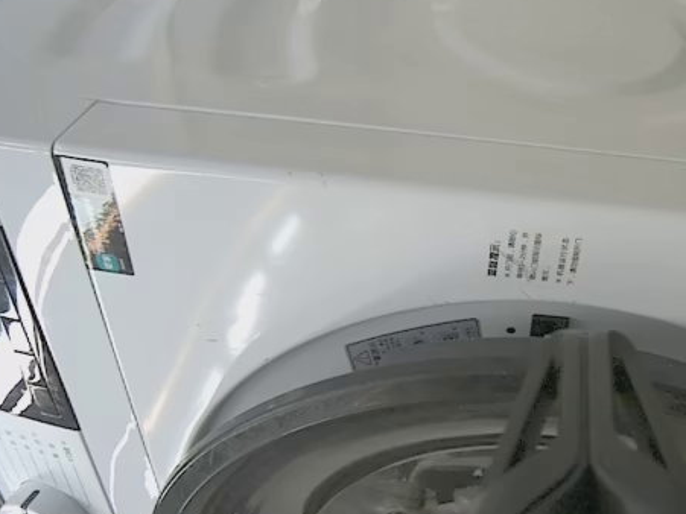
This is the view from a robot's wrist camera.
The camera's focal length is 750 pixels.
Find the distance between the spot at (399, 3) and the camera.
Answer: Around 573 millimetres
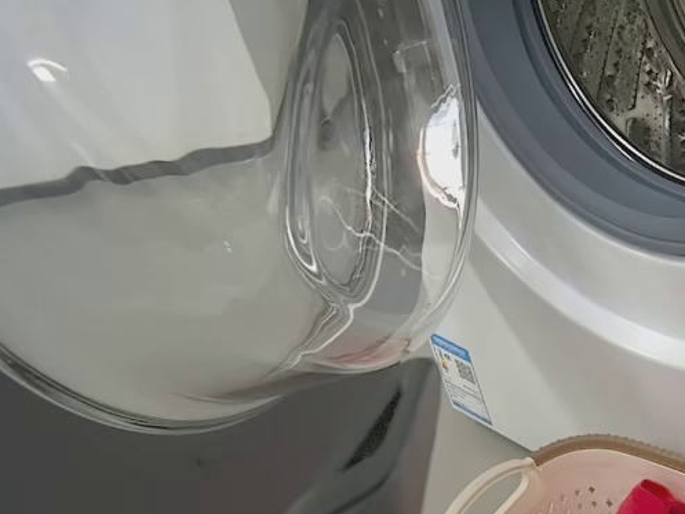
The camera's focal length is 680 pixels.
Find the distance between the spot at (532, 91) and the camera.
Answer: Around 509 millimetres
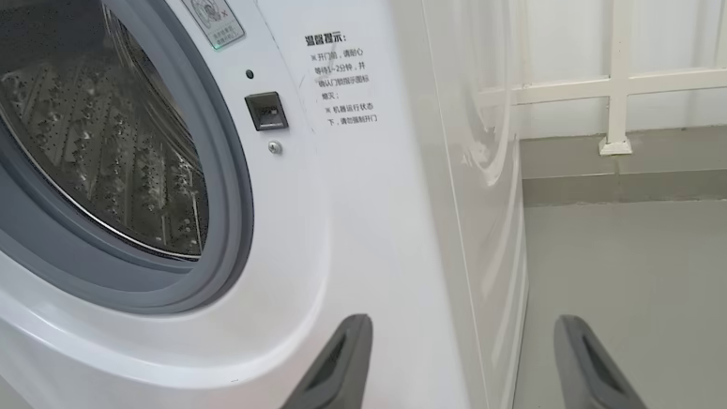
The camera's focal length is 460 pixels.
Find the distance between the spot at (330, 21) and the camera.
Answer: Around 256 millimetres
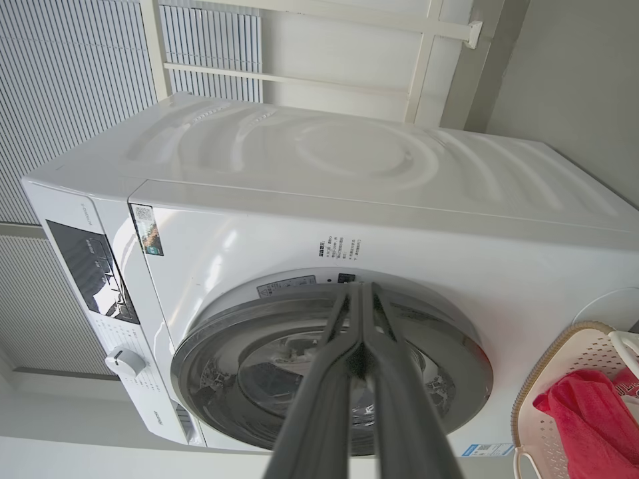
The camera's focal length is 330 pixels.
Find the distance between the spot at (445, 380) and the camera.
Answer: Around 442 millimetres
